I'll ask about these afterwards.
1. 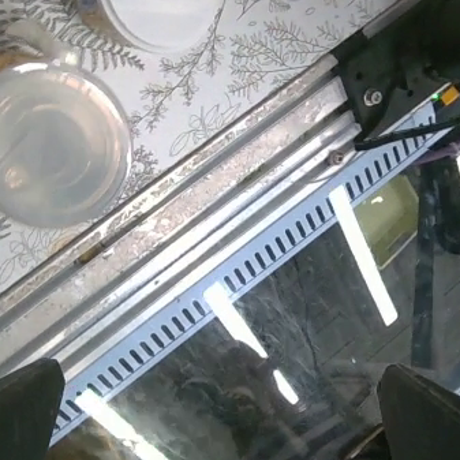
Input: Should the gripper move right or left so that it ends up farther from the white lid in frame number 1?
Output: Right
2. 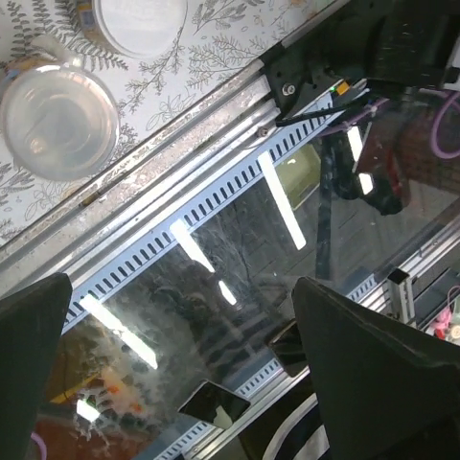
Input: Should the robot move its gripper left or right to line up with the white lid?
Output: Left
